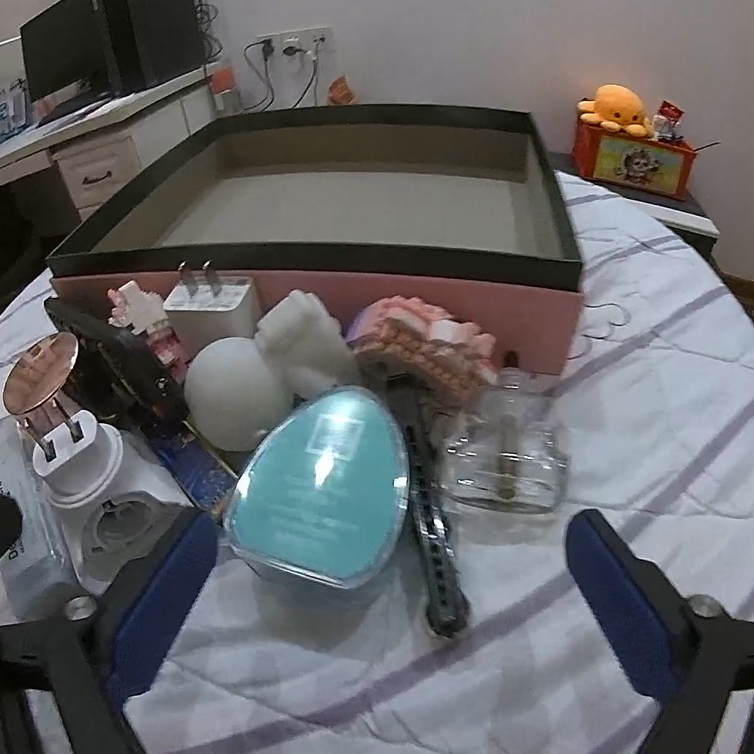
If I stand where the camera is, which way do I move my hand to go from the pink block model to the white charger, right or left? Format: JSON Answer: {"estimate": "left"}
If the screen darkens row by row starting at the top, which of the black comb or the pink block model goes dark first? Format: JSON Answer: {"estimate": "the pink block model"}
If this image were projected onto a thin translucent screen, which side of the white charger would the pink block model seem to be on, left or right, to someone standing beside the projector? Format: JSON Answer: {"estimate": "right"}
